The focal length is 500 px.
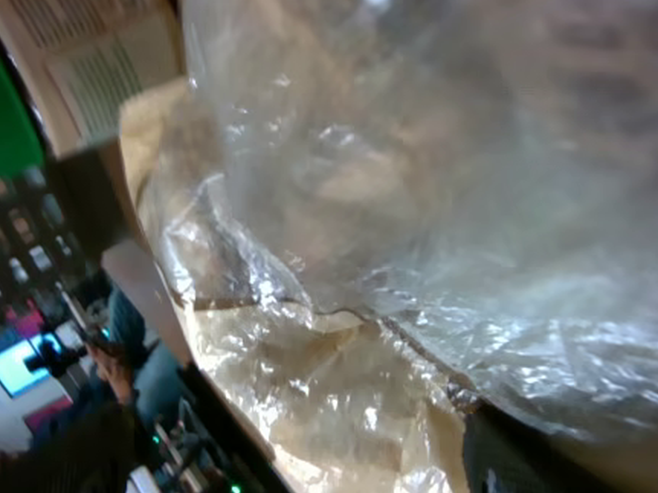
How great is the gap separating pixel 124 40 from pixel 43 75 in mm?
29

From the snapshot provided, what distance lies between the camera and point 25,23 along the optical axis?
0.144 meters

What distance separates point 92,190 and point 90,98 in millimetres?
272

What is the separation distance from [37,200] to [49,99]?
264 millimetres

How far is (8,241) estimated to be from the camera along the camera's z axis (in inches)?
14.58

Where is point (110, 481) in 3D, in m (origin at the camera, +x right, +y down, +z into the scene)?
(-0.038, 0.041, 0.085)

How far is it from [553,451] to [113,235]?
43.2 cm

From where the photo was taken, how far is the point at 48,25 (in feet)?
0.485

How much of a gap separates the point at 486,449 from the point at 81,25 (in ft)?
0.538

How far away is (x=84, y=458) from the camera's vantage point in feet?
0.245

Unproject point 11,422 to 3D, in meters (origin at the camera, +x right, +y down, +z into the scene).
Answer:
(-1.723, 0.954, 2.572)

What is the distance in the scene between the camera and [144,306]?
57.8cm

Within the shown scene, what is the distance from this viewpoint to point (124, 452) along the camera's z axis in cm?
9.1

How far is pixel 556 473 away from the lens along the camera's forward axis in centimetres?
6.7

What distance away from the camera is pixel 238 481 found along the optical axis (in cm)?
40.4

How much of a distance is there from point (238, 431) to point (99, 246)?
0.208 metres

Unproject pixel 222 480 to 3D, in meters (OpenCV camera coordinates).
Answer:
(-0.089, 0.193, 0.404)

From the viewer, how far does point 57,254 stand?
402 mm
